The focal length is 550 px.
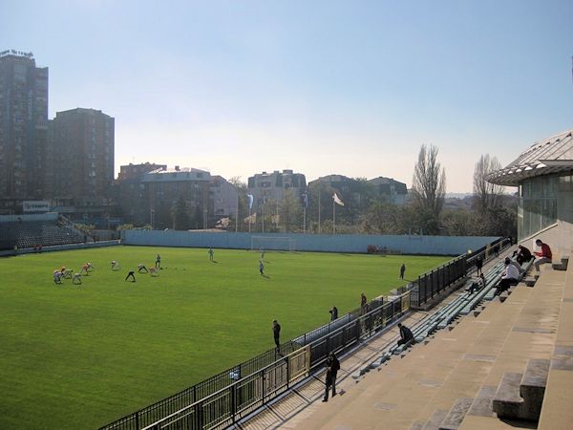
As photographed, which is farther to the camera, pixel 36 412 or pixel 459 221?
pixel 459 221

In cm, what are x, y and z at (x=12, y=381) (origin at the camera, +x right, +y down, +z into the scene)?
(-805, 490, 1611)

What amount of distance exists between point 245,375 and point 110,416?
4.15 m

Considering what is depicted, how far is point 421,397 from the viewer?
11.0 meters

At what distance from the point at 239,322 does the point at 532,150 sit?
18.6 m

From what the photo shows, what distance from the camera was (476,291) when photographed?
91.2 ft

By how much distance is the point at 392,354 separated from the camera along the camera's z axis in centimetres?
1800

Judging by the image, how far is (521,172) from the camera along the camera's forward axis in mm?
27609

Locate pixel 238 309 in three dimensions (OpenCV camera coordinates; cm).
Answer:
(-248, 484, 2819)

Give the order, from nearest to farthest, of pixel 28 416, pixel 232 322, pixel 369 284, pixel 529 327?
pixel 529 327 → pixel 28 416 → pixel 232 322 → pixel 369 284

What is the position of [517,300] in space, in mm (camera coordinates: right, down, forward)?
(6984, 2588, 16578)

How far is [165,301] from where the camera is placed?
30.5 metres

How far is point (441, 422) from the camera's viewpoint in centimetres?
705

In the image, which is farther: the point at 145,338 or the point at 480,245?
the point at 480,245

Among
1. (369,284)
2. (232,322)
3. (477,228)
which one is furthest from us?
(477,228)

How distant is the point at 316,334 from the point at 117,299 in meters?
15.7

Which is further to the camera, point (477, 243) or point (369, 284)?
point (477, 243)

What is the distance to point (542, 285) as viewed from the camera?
16.4 m

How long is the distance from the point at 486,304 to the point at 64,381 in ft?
46.5

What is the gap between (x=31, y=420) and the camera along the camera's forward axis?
43.3 feet

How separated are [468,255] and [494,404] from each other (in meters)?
43.1

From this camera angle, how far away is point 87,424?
42.4 ft

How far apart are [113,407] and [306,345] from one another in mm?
6317
